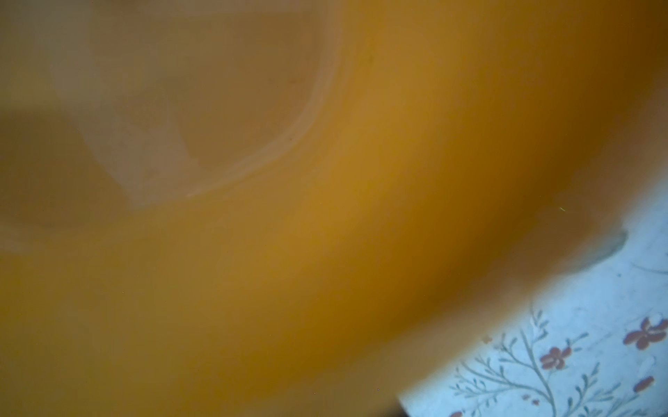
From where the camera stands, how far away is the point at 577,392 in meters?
0.099

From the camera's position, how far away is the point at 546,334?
0.091 metres

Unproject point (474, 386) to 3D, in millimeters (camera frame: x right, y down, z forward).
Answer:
(67, 72, 99)

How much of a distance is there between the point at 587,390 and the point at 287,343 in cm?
12.9

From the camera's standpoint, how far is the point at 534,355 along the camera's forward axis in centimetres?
9.4

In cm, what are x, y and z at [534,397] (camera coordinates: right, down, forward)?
(9.3, 7.6, 10.0)

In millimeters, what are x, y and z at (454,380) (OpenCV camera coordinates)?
(58, 69, 98)

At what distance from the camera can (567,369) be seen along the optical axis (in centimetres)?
9.6

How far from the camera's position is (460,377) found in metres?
0.098

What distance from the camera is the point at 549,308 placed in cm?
8.7

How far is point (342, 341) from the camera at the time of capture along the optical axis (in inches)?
3.31

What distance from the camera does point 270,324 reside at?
0.269 ft

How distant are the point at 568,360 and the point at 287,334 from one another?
113 mm

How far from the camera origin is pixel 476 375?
9.8cm
